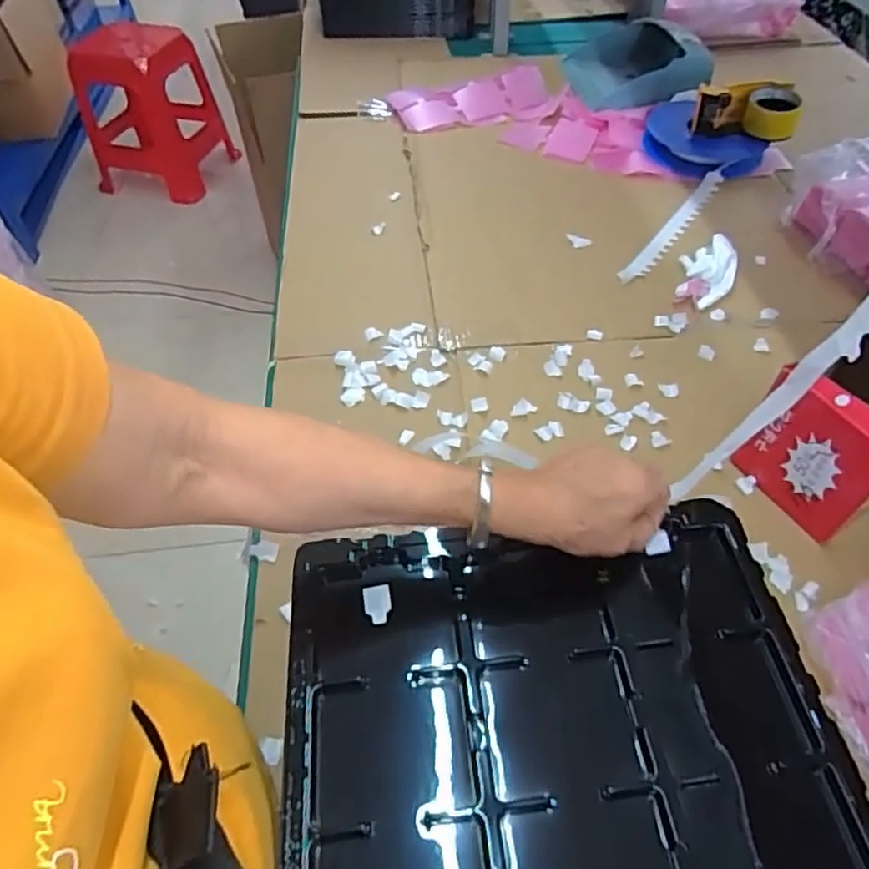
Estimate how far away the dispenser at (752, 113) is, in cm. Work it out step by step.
Endpoints: (695, 103), (800, 116)
Actual size ~ 17.8 cm
Size in pixels = sqrt((800 - 695)**2 + (116 - 103)**2) = 106 px
Focal length ~ 650 px
Depth = focal length * actual size / size in pixels = 650 * 17.8 / 106 = 109.2 cm
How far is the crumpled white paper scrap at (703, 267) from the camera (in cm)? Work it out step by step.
Endpoints: (714, 235), (714, 306)
Actual size ~ 9.8 cm
Size in pixels = 306 - 235 = 71 px
Depth = focal length * actual size / size in pixels = 650 * 9.8 / 71 = 89.7 cm
